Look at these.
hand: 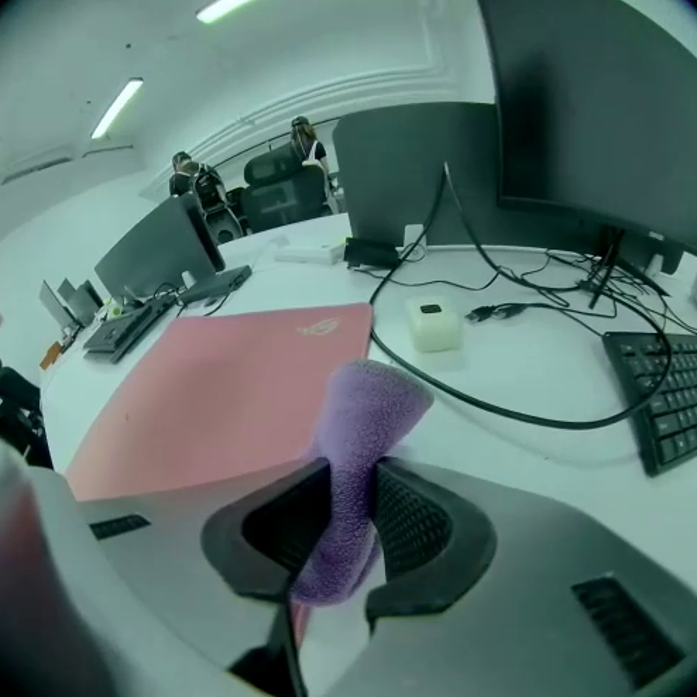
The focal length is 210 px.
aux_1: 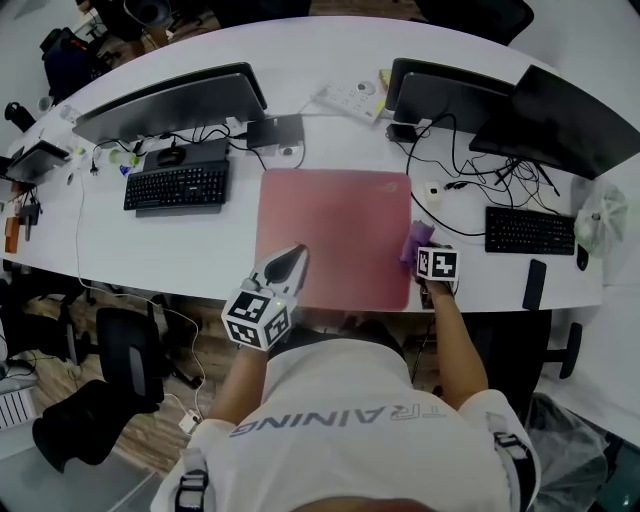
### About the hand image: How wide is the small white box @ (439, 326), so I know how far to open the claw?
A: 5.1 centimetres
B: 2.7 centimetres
A

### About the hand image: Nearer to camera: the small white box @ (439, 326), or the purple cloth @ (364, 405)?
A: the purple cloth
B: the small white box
A

